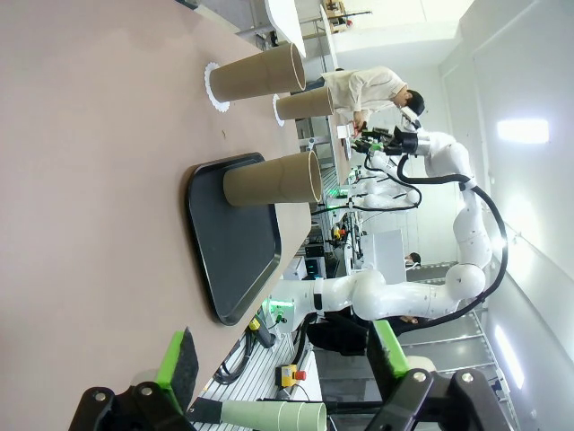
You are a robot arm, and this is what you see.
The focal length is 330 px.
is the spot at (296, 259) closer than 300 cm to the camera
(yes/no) Yes
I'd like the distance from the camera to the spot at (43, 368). 19.9 cm
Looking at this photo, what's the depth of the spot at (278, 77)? 49.6 cm
